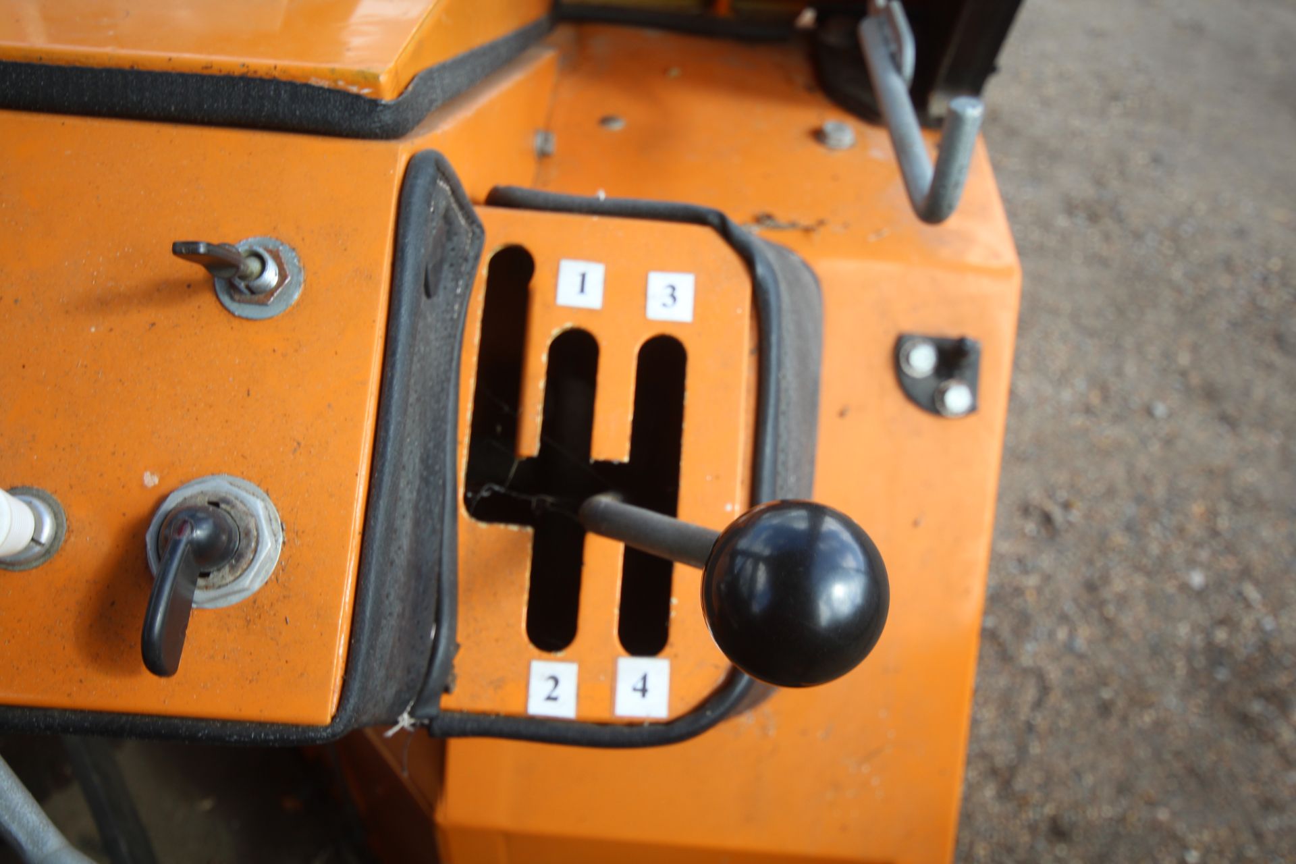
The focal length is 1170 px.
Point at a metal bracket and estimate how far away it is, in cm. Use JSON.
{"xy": [939, 373], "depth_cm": 46.3}
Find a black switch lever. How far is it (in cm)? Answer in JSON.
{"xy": [771, 582], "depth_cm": 28.9}
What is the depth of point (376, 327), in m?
0.33
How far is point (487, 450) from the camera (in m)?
0.44
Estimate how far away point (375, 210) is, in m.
0.34
